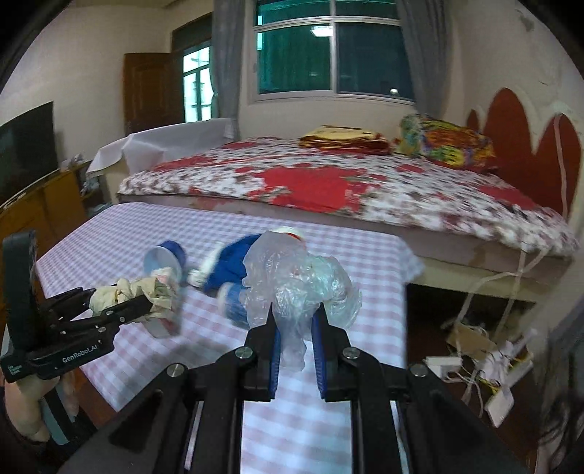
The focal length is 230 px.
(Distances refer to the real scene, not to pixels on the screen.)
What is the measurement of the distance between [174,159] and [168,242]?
1.14 m

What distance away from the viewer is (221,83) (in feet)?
6.01

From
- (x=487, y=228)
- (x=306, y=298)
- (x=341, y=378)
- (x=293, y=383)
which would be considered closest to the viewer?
(x=341, y=378)

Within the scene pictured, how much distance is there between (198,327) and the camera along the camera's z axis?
0.947ft

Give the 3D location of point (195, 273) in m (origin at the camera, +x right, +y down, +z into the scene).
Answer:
(-0.171, 0.062, 0.366)

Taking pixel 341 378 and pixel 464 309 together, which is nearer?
pixel 341 378

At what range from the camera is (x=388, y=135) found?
1.76 m

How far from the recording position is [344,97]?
175.4 cm

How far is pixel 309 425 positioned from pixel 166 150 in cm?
147.7

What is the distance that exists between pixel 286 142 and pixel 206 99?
1.70 m

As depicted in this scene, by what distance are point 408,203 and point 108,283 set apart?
2.379 feet

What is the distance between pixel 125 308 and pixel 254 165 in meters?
0.69

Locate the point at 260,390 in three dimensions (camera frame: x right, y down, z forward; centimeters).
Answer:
(-1.0, 4.9, 5.9)

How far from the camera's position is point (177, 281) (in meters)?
0.34

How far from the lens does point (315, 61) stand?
1.69 meters

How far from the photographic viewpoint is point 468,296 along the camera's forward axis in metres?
0.52

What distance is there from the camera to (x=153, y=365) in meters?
0.22

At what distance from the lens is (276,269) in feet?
0.39

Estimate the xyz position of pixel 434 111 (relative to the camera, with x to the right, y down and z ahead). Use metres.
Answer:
(1.216, -1.116, 1.435)

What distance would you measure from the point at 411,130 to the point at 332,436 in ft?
5.15

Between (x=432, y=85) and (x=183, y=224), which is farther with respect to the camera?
(x=432, y=85)

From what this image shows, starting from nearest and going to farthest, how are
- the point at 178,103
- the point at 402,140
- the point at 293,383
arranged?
the point at 293,383 < the point at 402,140 < the point at 178,103
